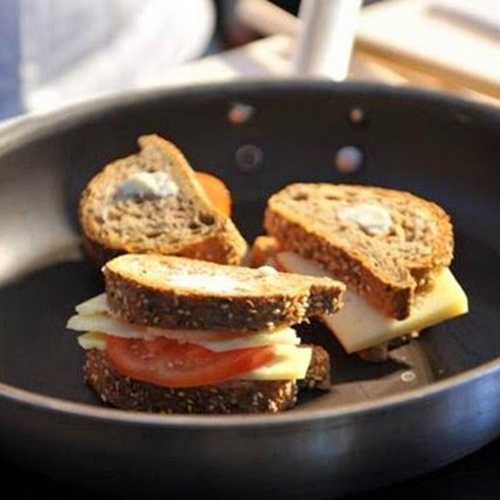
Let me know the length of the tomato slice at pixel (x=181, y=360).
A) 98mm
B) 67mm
B
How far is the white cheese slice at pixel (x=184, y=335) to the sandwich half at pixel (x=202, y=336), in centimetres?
0.8cm
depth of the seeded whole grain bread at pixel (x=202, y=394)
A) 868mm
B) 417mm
A
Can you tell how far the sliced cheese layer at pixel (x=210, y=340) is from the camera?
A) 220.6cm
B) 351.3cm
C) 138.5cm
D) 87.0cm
D
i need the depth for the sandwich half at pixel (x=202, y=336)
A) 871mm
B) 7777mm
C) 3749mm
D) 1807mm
A
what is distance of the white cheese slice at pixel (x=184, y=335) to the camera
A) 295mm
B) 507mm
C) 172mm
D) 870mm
D
